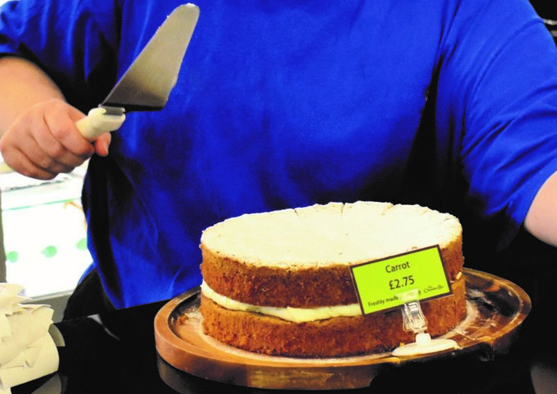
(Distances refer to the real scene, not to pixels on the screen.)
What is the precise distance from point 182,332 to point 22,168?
37 cm

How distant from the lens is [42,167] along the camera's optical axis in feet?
5.05

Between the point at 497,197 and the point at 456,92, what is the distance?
0.90ft

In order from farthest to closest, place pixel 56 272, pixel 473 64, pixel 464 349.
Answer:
pixel 56 272
pixel 473 64
pixel 464 349

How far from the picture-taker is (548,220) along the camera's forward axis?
4.85 ft

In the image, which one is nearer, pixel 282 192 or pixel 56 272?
pixel 282 192

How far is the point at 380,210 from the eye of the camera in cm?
147

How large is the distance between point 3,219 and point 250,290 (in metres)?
2.03

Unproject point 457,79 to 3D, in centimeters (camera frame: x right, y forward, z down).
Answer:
(27, 182, -18)

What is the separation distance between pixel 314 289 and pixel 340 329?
5 cm

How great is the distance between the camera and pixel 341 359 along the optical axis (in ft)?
4.06

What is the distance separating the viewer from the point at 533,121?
1602mm

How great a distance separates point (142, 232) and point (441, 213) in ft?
2.12

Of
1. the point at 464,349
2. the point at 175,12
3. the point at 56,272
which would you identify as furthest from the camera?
the point at 56,272

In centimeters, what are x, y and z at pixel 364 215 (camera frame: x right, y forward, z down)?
(10, 145, 2)

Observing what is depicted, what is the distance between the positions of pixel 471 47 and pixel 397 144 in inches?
7.3

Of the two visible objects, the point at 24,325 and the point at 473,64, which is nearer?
the point at 24,325

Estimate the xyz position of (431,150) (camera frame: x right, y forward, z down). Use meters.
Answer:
(0.24, 1.91, -0.07)

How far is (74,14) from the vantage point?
1.92 metres

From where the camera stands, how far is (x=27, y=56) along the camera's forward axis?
1.94m

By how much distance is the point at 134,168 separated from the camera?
75.2 inches

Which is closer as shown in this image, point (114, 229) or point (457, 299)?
point (457, 299)

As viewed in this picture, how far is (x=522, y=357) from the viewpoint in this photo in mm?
1297
